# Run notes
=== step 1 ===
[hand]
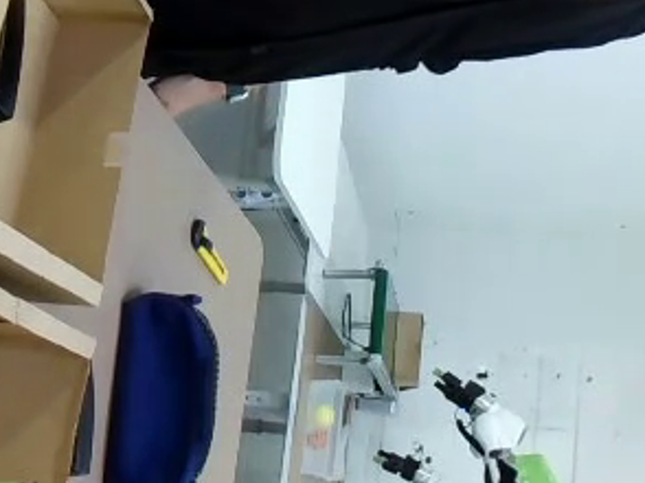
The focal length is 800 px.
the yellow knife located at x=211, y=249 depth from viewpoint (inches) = 39.7
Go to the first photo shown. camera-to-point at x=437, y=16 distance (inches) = 30.8
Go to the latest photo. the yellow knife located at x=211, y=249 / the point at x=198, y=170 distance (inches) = 4.2
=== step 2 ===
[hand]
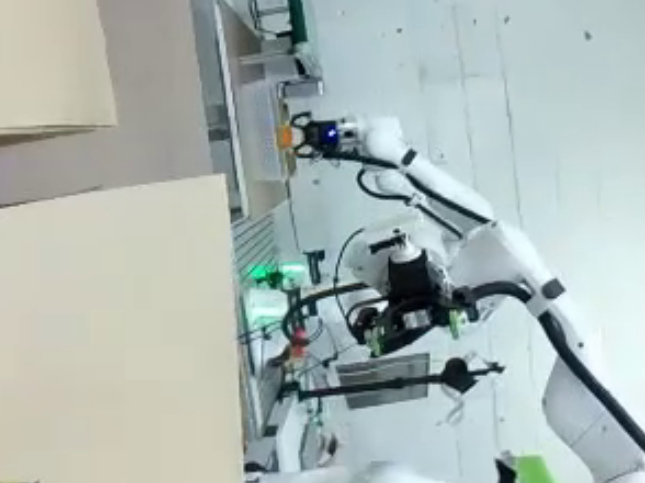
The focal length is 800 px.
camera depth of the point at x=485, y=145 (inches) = 154.2
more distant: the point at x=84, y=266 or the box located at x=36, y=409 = point at x=84, y=266
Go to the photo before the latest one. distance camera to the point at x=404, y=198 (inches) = 162.2
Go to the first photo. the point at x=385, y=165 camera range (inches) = 150.8
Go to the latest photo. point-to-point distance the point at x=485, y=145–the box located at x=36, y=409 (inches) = 149.1
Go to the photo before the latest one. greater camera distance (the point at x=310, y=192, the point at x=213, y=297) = point at x=310, y=192
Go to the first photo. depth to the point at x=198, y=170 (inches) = 38.1
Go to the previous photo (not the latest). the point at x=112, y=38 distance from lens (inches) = 24.2
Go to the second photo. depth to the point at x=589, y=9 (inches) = 149.0
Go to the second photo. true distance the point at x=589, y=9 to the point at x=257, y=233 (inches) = 92.2
